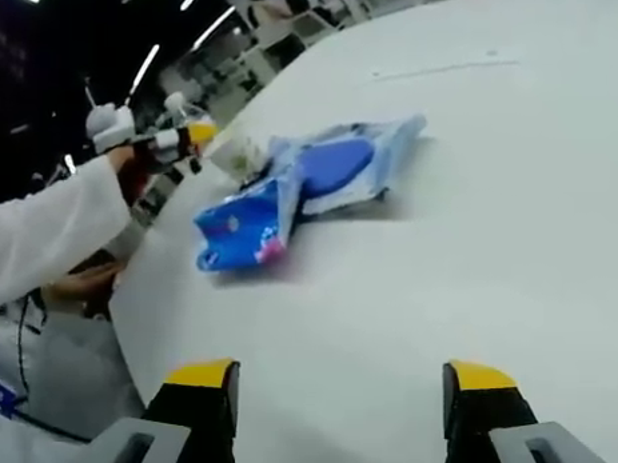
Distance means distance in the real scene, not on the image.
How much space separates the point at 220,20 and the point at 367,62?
4.602 m

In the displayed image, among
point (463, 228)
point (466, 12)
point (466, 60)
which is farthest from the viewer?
point (466, 12)

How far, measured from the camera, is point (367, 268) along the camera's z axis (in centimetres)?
20.4

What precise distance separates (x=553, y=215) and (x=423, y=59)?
35.5cm

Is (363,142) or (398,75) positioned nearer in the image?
(363,142)

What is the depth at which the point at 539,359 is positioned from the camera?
0.099 meters

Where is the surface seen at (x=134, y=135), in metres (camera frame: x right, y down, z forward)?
(-0.244, -0.130, 0.320)

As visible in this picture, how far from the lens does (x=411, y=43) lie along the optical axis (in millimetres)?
441

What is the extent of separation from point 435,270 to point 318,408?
0.120m

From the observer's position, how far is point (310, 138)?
0.353m

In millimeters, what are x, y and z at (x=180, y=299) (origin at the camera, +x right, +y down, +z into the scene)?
(-171, 89, 340)

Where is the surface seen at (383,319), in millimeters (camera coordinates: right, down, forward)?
(48, 57, 173)

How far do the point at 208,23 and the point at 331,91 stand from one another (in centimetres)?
472.4

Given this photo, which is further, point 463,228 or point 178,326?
point 178,326

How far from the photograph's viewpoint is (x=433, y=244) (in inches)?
7.20

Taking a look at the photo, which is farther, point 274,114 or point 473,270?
point 274,114

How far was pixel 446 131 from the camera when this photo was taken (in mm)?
241

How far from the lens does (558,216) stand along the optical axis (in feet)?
0.431

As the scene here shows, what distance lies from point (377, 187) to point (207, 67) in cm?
497.7

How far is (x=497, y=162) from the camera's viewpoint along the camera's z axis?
0.611ft

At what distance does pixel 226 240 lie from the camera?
0.295m

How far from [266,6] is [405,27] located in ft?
9.243

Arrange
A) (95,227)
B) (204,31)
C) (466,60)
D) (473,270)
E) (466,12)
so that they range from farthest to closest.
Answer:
1. (204,31)
2. (466,12)
3. (466,60)
4. (95,227)
5. (473,270)
